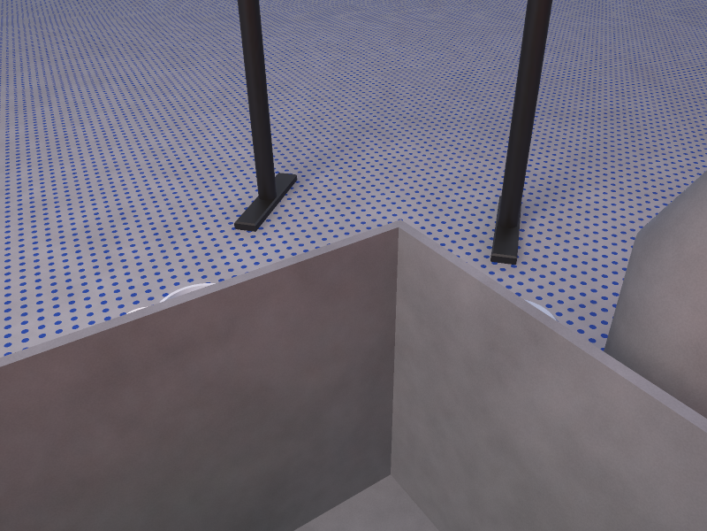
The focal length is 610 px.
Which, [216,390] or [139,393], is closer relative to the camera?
[139,393]

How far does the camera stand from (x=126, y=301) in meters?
0.66

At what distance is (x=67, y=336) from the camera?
0.27 meters

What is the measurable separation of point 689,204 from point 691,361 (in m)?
0.07

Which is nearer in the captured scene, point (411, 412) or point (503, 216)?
point (411, 412)

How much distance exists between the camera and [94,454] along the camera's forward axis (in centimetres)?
29.9

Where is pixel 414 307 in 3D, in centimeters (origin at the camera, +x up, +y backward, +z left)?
(-2.5, -35.9, -3.6)

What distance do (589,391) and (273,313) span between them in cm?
15.9

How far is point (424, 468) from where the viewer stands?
0.41m

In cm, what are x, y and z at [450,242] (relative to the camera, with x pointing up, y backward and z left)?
(2.8, -75.8, -12.1)

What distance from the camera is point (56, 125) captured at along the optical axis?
3.718ft

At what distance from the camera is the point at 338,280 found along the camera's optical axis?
338 mm

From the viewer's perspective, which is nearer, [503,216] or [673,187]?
[503,216]

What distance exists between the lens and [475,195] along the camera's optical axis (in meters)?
0.87

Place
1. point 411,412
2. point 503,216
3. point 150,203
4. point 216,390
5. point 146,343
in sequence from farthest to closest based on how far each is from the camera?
point 150,203 > point 503,216 > point 411,412 > point 216,390 > point 146,343

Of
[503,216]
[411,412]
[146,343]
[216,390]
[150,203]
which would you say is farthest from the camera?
[150,203]

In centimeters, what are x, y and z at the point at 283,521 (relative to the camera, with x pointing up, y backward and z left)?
(-17.5, -41.4, 4.8)

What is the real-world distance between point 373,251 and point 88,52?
1540 millimetres

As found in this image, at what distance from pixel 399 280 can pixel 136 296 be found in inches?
16.04

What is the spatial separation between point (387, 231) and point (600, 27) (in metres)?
1.73

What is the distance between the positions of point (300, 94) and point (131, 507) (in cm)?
106.5

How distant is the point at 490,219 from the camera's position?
0.81m

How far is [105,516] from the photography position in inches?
12.65
